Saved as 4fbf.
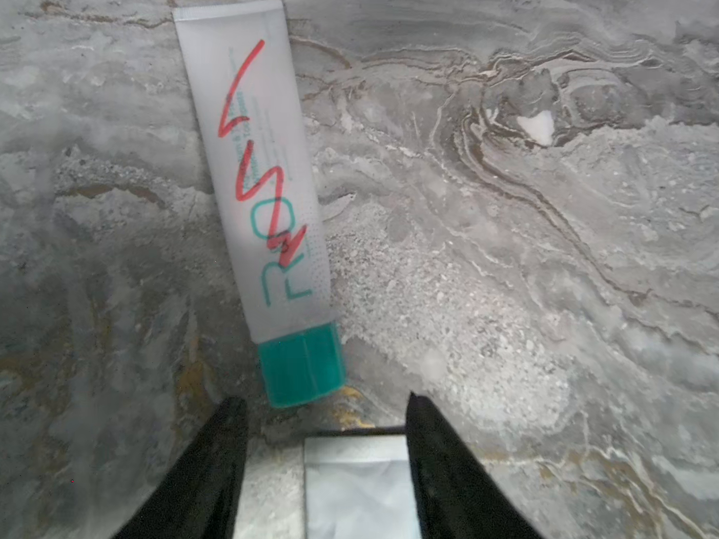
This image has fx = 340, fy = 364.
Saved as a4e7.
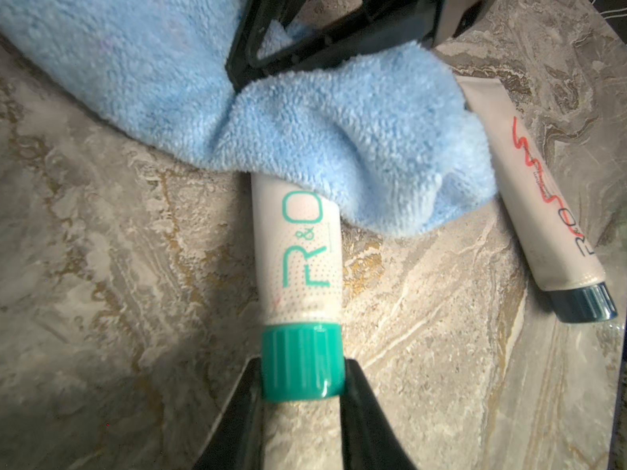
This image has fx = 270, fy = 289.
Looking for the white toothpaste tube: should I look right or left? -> Right.
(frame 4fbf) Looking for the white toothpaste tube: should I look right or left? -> Left.
